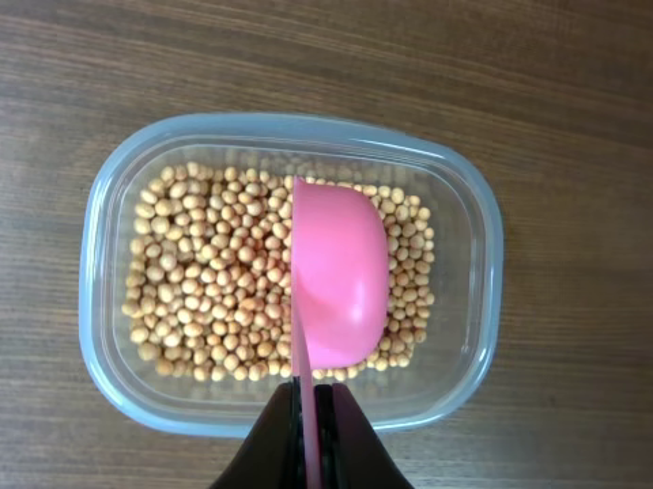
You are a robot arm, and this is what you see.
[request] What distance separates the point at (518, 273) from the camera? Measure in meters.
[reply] 0.270 meters
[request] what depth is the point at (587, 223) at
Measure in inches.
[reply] 11.1 inches
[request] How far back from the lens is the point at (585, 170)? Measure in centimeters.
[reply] 28.1 centimeters
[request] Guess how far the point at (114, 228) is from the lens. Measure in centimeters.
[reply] 14.9 centimeters
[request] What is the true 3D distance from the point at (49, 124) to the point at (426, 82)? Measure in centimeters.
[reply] 19.9 centimeters
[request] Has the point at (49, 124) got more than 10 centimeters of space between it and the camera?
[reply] Yes
